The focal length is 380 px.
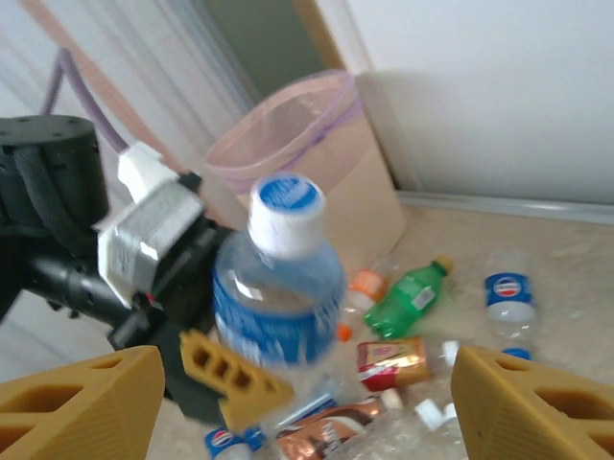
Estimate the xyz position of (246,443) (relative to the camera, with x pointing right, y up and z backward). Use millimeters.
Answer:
(-82, -300, -521)

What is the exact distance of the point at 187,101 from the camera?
80.6cm

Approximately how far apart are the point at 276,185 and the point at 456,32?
555 millimetres

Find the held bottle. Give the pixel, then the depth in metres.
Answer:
(279, 298), 0.166 metres

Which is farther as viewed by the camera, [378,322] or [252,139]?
[252,139]

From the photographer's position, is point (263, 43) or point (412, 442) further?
point (263, 43)

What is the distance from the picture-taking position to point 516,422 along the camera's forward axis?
0.067m

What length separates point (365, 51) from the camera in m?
0.701

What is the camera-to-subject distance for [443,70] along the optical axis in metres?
0.629

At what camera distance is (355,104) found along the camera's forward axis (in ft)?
1.847

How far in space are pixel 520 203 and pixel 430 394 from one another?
363 mm

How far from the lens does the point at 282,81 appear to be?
88.0 cm

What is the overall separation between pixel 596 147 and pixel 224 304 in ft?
2.074

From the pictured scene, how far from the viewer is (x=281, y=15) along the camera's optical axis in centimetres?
75.7

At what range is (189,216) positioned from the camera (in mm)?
175

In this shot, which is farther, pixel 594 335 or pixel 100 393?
pixel 594 335

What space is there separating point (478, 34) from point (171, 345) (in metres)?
0.595

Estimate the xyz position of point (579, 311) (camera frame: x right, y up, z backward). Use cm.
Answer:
(34.2, -10.5, -46.5)
